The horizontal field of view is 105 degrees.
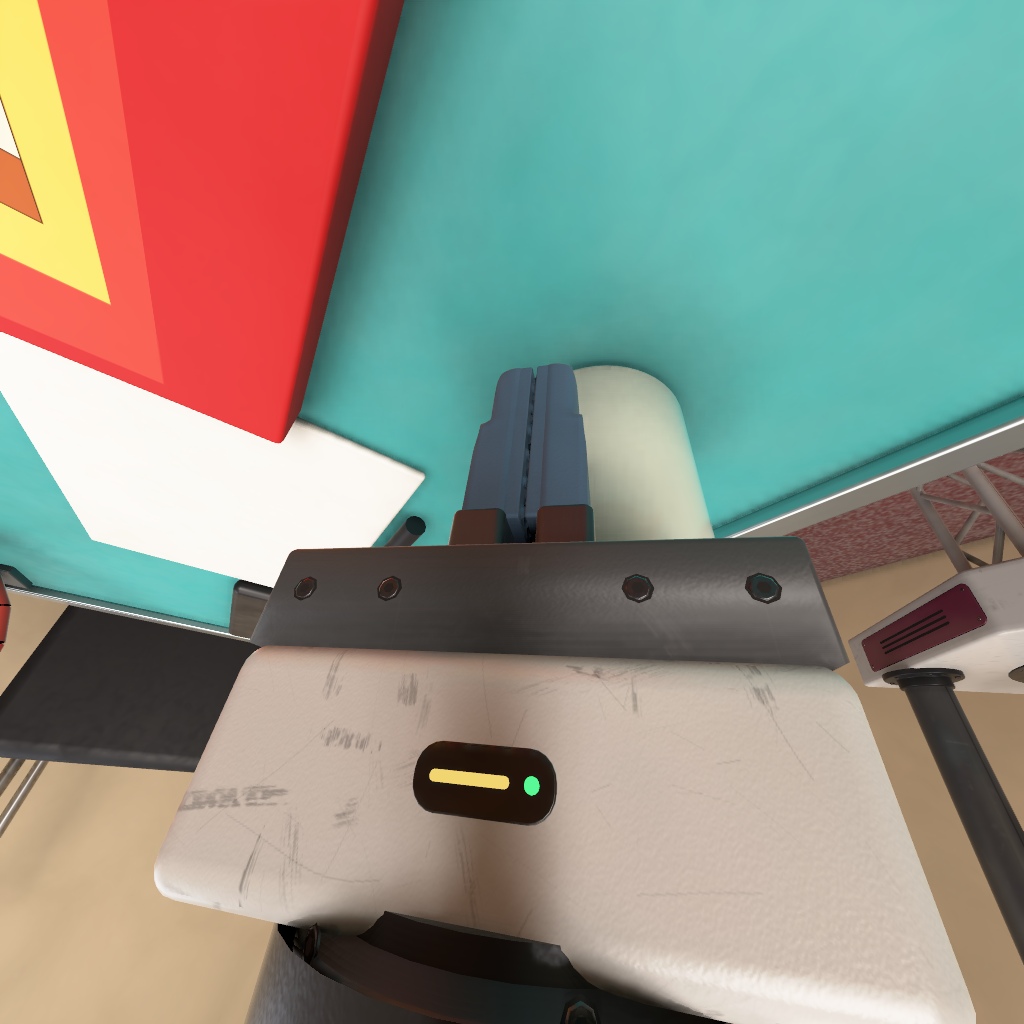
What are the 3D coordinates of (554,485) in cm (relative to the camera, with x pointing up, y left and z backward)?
(0.6, -0.9, -8.5)

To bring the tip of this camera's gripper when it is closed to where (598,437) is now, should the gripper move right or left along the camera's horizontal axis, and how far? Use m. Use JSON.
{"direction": "right", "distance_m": 0.022}

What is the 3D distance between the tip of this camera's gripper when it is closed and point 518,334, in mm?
59

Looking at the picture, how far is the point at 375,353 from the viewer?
180 millimetres

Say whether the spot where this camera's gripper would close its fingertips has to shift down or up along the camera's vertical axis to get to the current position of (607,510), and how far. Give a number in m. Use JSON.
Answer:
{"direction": "down", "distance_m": 0.031}

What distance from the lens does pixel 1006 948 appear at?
110.8 cm

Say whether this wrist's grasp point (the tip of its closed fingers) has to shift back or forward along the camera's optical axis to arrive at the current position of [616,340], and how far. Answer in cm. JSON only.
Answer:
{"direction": "forward", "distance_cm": 3.7}

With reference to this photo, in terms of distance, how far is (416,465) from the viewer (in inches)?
9.62

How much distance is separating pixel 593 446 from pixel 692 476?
0.133 feet

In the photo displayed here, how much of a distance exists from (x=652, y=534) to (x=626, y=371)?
8.2cm

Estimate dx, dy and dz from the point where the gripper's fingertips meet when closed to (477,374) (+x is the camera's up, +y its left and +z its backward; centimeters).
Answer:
(3.3, 2.7, -5.7)

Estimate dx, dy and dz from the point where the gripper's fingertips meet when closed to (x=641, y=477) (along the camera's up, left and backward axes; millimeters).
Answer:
(-20, -34, -7)

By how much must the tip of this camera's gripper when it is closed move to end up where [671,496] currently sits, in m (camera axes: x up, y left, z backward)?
(-0.026, -0.044, -0.005)

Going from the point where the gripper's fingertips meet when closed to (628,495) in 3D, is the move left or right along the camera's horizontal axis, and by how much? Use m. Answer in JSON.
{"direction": "right", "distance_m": 0.028}

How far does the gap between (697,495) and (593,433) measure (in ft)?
0.146

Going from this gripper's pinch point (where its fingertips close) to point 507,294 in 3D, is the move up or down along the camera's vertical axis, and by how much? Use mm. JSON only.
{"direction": "up", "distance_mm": 53}

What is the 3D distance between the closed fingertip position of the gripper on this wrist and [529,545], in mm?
68

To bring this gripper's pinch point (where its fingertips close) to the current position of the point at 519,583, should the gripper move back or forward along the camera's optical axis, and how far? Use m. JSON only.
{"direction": "back", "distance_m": 0.061}

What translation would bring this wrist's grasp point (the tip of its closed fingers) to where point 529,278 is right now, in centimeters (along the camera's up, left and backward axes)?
(5.6, 0.4, -2.0)

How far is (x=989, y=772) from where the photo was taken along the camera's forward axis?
49.9cm
